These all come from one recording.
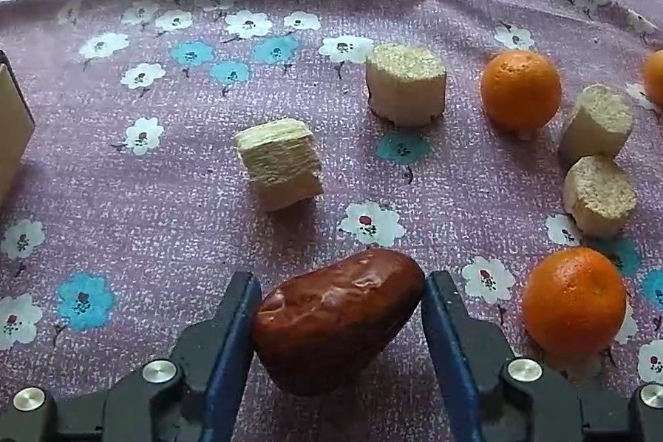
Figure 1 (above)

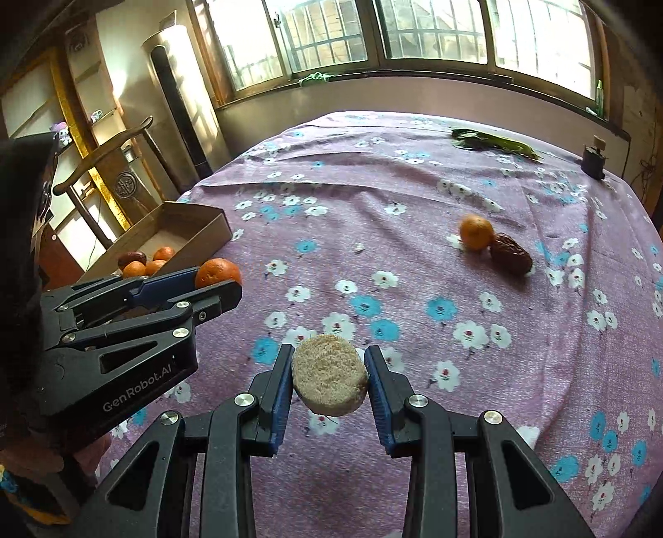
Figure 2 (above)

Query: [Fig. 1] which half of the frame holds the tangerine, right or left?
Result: right
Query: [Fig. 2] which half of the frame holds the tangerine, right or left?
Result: right
